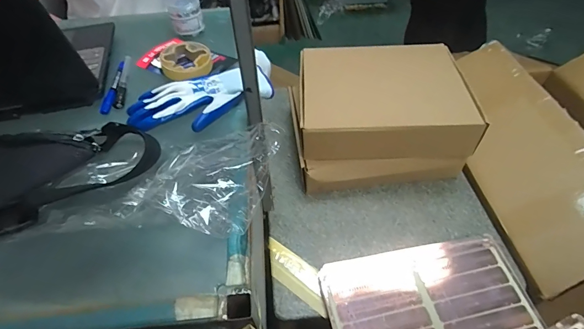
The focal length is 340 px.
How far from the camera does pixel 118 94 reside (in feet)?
1.721

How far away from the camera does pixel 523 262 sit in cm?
58.6

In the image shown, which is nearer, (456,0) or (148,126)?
(148,126)

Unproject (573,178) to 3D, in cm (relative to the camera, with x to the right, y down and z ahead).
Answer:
(50.9, 2.5, 61.8)

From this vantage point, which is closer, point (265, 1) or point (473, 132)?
point (473, 132)

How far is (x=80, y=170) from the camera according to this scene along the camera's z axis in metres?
0.411

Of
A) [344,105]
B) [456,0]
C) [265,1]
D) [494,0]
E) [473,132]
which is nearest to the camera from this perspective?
[473,132]

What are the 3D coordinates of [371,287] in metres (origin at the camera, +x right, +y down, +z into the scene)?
(0.128, 0.198, 0.551)

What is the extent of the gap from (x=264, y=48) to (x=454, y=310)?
1.782 meters

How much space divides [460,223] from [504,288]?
0.130 m

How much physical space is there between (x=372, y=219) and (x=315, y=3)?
1.970 m

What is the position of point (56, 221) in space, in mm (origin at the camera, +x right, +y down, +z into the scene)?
(-247, 60, 359)

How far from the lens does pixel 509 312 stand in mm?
521

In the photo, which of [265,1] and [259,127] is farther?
[265,1]

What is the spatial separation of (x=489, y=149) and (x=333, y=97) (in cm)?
36.1

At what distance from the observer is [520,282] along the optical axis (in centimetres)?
55.7

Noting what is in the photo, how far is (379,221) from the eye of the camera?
649mm

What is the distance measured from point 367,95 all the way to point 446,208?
27.0cm

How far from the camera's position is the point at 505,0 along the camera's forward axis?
7.212 ft

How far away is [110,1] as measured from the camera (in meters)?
0.944

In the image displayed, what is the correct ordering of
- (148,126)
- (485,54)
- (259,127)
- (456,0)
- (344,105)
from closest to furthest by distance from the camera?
(259,127) → (148,126) → (344,105) → (485,54) → (456,0)

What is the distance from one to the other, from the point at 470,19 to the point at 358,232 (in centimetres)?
91.8

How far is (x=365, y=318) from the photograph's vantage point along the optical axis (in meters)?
0.524
